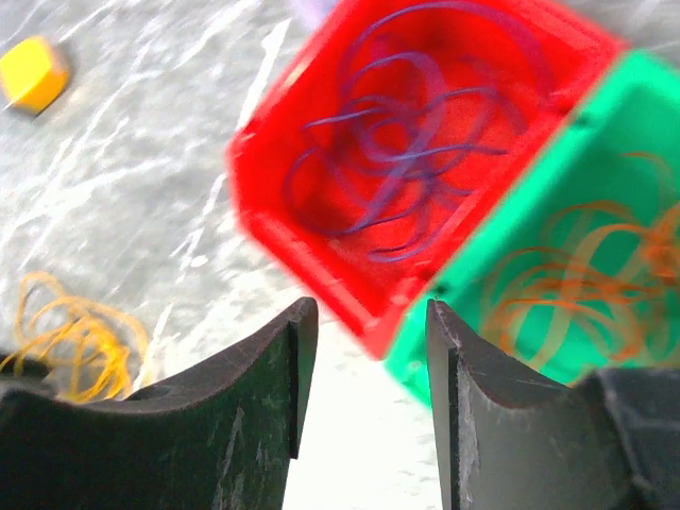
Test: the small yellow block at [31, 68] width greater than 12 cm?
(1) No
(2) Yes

1

